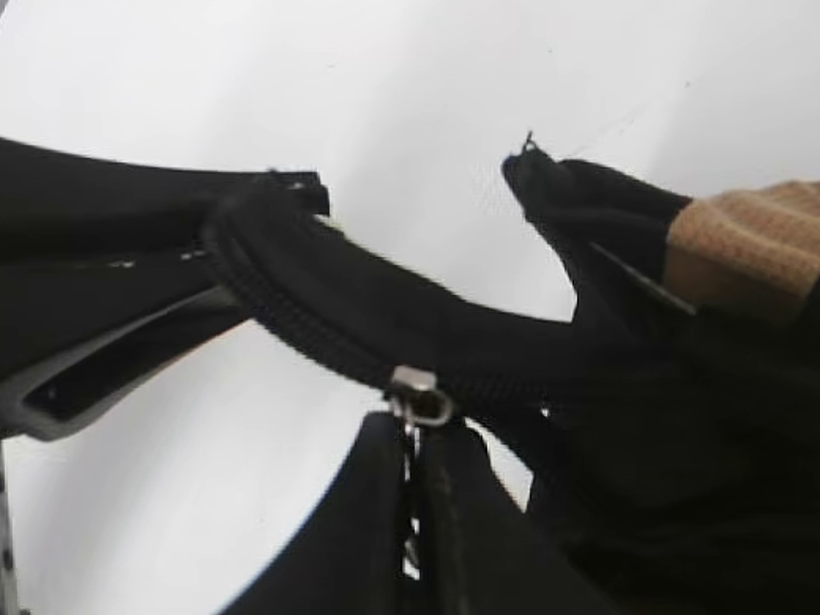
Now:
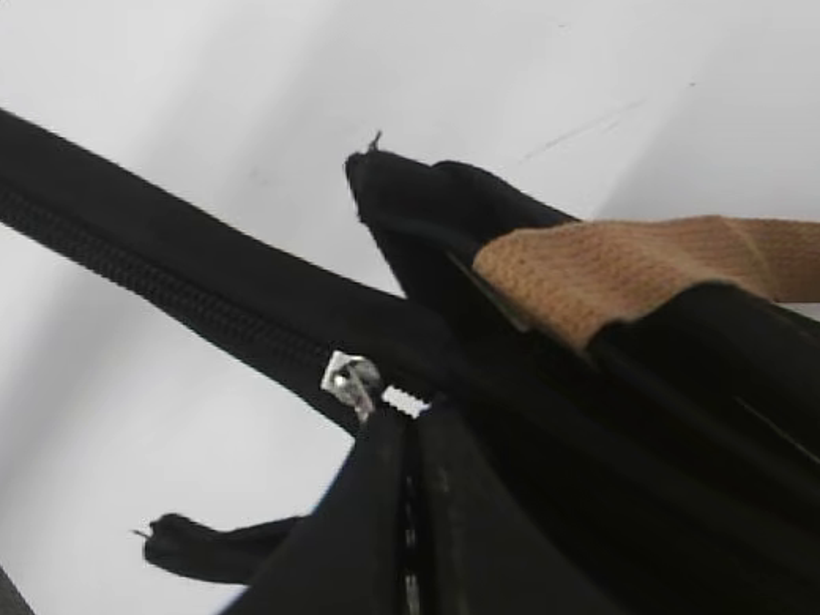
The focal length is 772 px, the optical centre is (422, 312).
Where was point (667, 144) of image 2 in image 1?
[691, 141]
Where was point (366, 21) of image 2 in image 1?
[364, 70]
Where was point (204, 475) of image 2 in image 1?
[268, 542]
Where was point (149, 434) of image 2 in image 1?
[198, 511]
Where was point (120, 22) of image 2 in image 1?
[100, 105]
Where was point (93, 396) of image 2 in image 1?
[129, 482]
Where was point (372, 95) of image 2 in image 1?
[384, 138]
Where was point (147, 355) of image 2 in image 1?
[184, 429]
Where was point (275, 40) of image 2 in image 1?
[271, 100]
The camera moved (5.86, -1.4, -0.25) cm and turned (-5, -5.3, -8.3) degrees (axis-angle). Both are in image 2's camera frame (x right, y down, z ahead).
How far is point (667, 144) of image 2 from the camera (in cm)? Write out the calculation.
In image 1: (691, 141)
Lens distortion: small
Corrected for the turn = (691, 141) rotated by (5, 5.3, 8.3) degrees = (810, 110)
Disparity in x = 810 − 667 = 143 px
Pixels from centre = 810 − 422 = 388 px
Depth = (focal length × move right − pixels from centre × move ahead) ÷ disparity = (772 × 5.86 − 388 × (-0.25)) ÷ 143 = (4523.92 − (-97)) ÷ 143 = 4620.92 ÷ 143 = 32.3 cm
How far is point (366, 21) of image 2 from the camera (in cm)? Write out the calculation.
In image 1: (364, 70)
Lens distortion: small
Corrected for the turn = (364, 70) rotated by (5, 5.3, 8.3) degrees = (476, -7)
Disparity in x = 476 − 366 = 110 px
Pixels from centre = 476 − 422 = 54 px
Depth = (focal length × move right − pixels from centre × move ahead) ÷ disparity = (772 × 5.86 − 54 × (-0.25)) ÷ 110 = (4523.92 − (-13.5)) ÷ 110 = 4537.42 ÷ 110 = 41.2 cm
